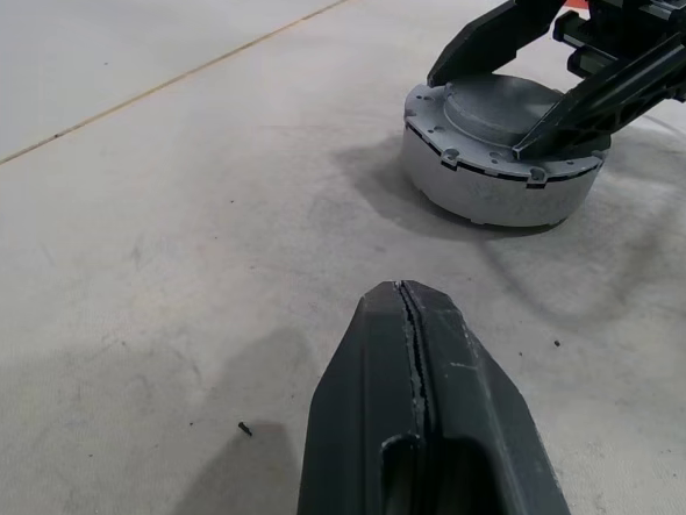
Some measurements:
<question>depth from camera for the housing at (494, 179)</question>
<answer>186 millimetres</answer>
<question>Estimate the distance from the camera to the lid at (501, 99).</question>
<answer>212 millimetres</answer>
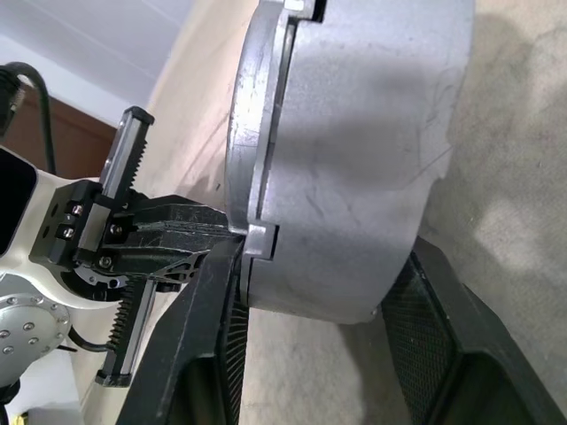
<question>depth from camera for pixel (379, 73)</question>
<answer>61 millimetres</answer>
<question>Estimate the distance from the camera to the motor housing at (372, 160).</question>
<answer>61 millimetres</answer>
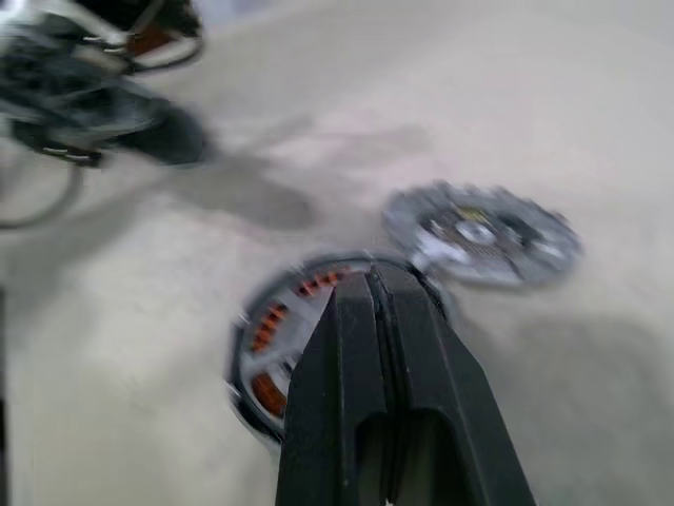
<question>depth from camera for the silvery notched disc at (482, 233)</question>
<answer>168 millimetres</answer>
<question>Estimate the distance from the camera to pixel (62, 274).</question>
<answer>234 millimetres</answer>
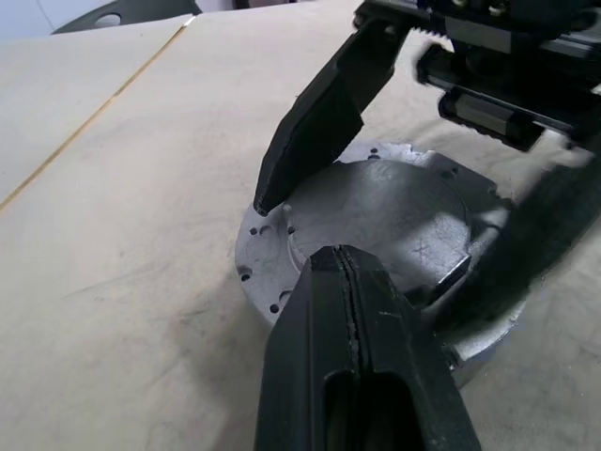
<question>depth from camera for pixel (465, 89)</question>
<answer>117 millimetres</answer>
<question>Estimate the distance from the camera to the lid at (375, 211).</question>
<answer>121 millimetres</answer>
